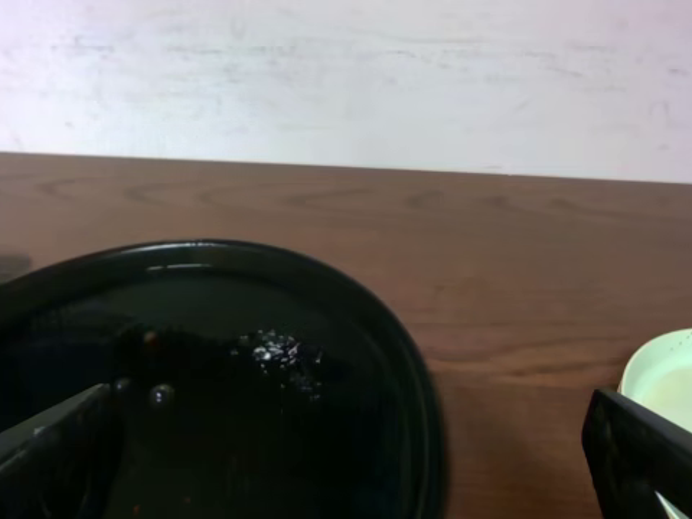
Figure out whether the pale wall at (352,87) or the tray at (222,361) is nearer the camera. Measured from the camera, the closer of the tray at (222,361) and the pale wall at (352,87) is the tray.
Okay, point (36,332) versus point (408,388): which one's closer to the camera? Comparing how far point (36,332) and point (408,388) are from the camera, the nearer is point (408,388).
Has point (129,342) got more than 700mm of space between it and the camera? No
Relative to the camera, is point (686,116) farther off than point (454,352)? Yes
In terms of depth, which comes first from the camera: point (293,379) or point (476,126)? Of point (476,126) and point (293,379), the one nearer the lens is point (293,379).
